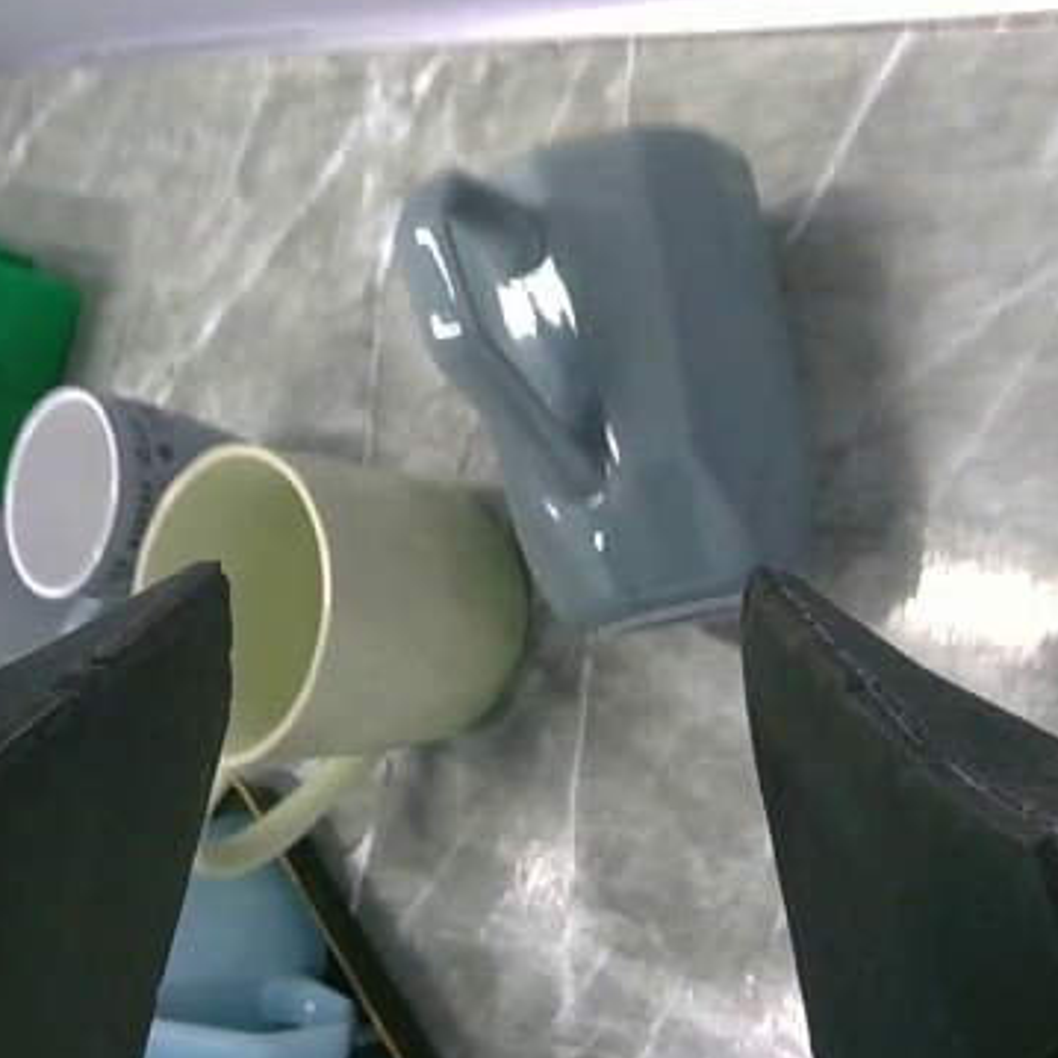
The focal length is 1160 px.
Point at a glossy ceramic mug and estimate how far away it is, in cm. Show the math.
Position in the image: (95, 458)
Endpoints: (26, 582), (141, 404)
Apparent size = √((141 - 26)² + (582 - 404)²) = 212 px
Real size ≈ 7.3 cm
Depth = focal length × real size / apparent size = 1160 × 7.3 / 212 = 39.9 cm
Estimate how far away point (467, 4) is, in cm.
40.6
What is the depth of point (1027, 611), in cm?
27.0
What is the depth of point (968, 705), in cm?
9.6
